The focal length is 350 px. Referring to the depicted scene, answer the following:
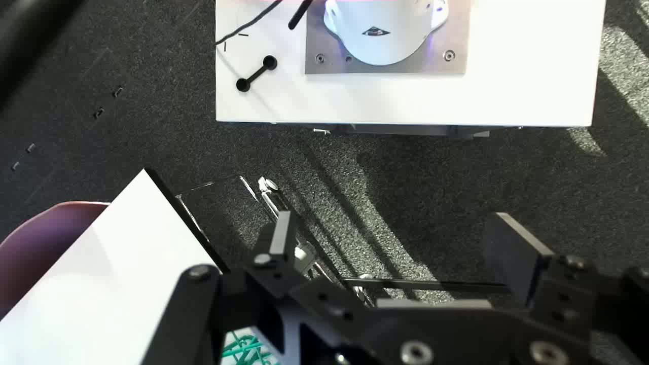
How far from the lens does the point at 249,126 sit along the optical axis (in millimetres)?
1458

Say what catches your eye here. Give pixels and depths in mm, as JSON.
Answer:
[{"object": "white stand", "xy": [405, 99], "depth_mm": 618}]

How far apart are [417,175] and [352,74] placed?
29.57 inches

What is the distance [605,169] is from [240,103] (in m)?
1.19

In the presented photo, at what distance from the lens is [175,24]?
150.2 centimetres

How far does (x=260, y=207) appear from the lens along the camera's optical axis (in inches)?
58.55

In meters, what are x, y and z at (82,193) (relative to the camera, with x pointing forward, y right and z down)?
(1.732, -1.180, 0.057)

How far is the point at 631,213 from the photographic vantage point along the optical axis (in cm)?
113.2

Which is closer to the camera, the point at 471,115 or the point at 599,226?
the point at 471,115

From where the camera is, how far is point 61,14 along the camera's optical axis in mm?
1659

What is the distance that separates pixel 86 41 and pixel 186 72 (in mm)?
559

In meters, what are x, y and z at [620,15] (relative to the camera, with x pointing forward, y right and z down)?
(1.092, 0.946, -0.522)

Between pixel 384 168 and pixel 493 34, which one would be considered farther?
pixel 384 168

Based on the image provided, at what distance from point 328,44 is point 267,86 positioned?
0.14m

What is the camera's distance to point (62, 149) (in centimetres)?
173.6

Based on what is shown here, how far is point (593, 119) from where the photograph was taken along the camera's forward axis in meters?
1.13

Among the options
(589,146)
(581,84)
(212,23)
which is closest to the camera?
(581,84)

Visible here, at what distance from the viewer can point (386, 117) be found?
2.069 ft
